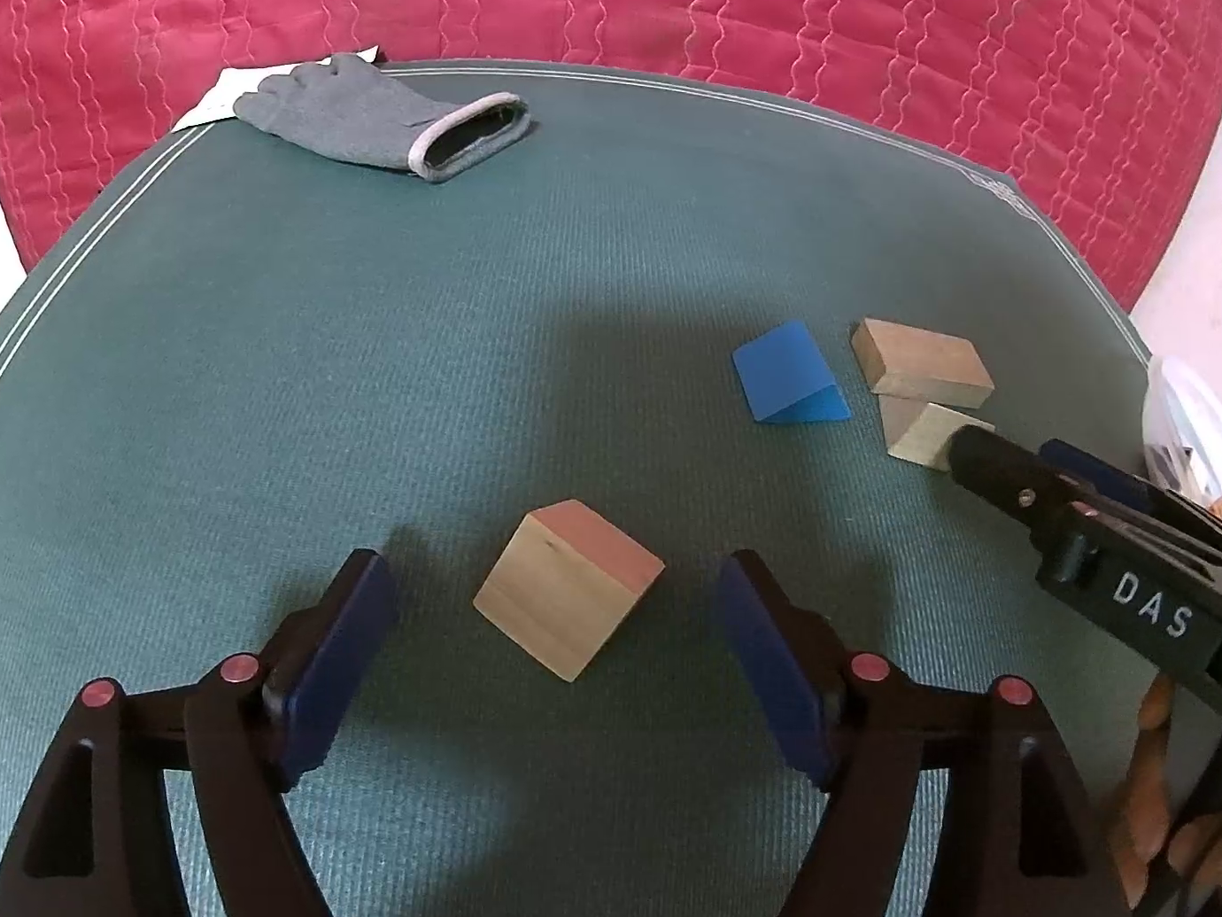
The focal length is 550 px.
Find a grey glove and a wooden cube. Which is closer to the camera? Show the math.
Grey glove: pixel (341, 110), depth ≈ 25.5 cm
Wooden cube: pixel (567, 578), depth ≈ 10.7 cm
Comparison: 10.7 < 25.5
Closer to the camera: wooden cube
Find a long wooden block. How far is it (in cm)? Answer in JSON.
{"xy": [907, 361], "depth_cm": 16.8}
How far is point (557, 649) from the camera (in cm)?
11.0
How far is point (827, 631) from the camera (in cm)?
8.0
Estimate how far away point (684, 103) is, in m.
0.342
